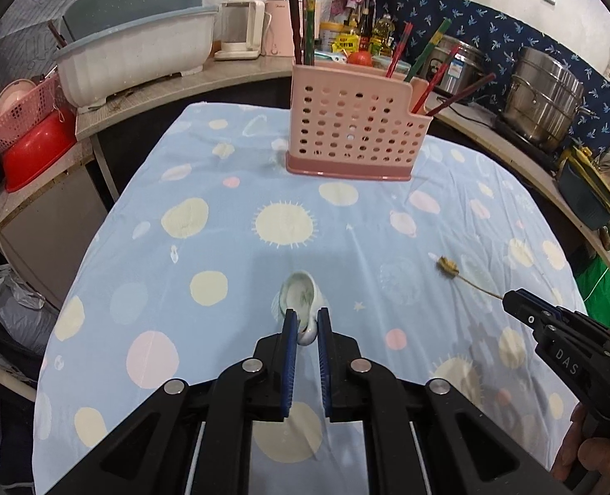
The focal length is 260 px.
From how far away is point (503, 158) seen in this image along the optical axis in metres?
0.496

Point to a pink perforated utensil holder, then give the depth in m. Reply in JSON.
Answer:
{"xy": [350, 131], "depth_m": 0.286}

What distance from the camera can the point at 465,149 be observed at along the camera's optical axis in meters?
0.435

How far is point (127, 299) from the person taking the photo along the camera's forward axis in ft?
0.609

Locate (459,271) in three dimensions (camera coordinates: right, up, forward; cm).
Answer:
(17.1, -2.6, 24.9)

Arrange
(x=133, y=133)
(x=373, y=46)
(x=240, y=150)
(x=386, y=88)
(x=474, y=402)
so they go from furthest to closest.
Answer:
(x=373, y=46) → (x=133, y=133) → (x=240, y=150) → (x=386, y=88) → (x=474, y=402)

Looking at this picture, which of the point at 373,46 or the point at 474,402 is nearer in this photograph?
the point at 474,402

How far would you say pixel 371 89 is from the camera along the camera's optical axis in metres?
0.241

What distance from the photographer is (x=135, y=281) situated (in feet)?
0.651

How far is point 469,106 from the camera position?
2.571ft

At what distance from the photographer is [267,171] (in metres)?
0.324

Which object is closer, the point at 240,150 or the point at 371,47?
the point at 240,150

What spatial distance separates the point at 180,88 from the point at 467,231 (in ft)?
1.874

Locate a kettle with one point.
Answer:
(240, 29)

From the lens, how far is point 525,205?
1.151 feet

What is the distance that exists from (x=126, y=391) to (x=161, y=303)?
83 millimetres

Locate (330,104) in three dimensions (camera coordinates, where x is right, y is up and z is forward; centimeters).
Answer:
(2.8, 16.3, 26.0)

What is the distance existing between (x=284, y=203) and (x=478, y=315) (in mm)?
246

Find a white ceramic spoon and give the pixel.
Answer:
(300,298)

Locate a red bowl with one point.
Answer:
(31,141)

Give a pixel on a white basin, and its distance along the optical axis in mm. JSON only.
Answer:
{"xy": [139, 66], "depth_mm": 367}

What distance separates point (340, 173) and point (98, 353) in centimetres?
34.3
